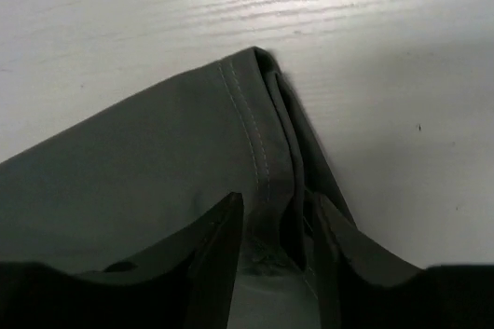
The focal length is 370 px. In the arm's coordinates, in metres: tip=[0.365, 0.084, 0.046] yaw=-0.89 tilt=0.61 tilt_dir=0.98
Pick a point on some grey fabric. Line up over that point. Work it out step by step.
Grey fabric: at (91, 196)
Where the gripper would land: (285, 188)
Error right in the picture ~ -0.110 m
Error up in the picture ~ -0.018 m
Picture right, in the arm's axes = (cos(yaw), sin(yaw)) = (cos(-0.89), sin(-0.89)) = (0.629, -0.777)
Picture up, in the arm's axes = (-sin(yaw), cos(yaw)) = (0.777, 0.629)
Move = error right * picture right + error up * picture up = -0.110 * (0.629, -0.777) + (-0.018) * (0.777, 0.629) = (-0.083, 0.074) m
Target = tip + move = (0.365, 0.084) + (-0.083, 0.074) = (0.282, 0.158) m
Length of the move = sqrt((-0.083)**2 + 0.074**2) = 0.111 m
Lined up to begin with (within 0.02 m)? 0.111 >= 0.02, so no
